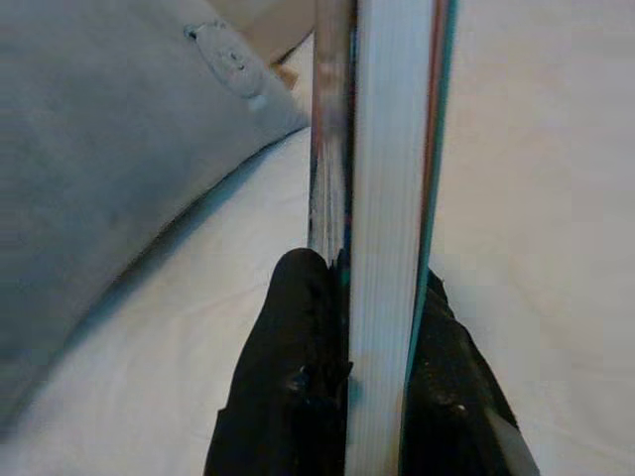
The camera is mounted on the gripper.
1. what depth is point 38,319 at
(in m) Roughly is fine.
0.29
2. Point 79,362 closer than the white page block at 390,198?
no
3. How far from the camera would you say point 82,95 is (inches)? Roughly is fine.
12
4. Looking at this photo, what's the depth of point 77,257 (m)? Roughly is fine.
0.30
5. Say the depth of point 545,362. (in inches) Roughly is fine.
9
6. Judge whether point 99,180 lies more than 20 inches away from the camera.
no
